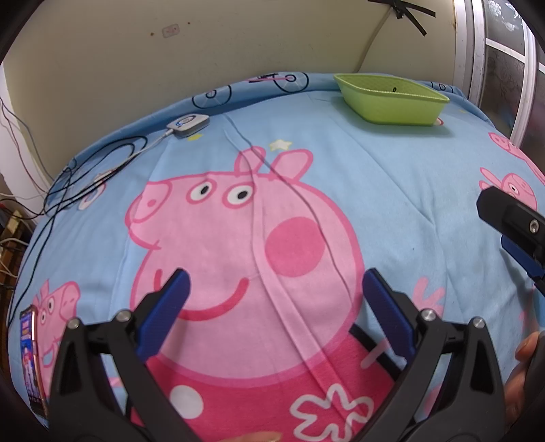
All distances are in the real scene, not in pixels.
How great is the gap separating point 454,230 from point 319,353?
14.2cm

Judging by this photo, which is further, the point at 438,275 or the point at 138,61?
the point at 138,61

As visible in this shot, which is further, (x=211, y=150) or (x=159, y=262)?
(x=211, y=150)

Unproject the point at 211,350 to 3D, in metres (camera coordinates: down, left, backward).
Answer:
(0.080, 0.038, -0.102)

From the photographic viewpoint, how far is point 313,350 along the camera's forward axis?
0.097 m

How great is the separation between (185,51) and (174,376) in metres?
0.477

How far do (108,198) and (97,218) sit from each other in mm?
40

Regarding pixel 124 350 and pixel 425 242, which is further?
pixel 425 242

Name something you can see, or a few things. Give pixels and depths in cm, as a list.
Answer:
- bed [391,177]: 17.7 cm
- basket [391,102]: 21.9 cm

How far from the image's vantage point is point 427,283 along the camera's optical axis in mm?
105

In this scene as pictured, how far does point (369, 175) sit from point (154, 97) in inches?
16.97

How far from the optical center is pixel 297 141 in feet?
0.782

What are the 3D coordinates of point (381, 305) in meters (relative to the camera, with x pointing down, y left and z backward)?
(0.044, -0.052, -0.086)

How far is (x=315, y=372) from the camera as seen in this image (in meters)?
0.088

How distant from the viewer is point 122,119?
1.131 feet

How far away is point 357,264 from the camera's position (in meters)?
0.127

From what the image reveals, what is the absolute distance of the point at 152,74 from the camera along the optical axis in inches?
11.86

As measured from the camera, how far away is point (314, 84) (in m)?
0.349
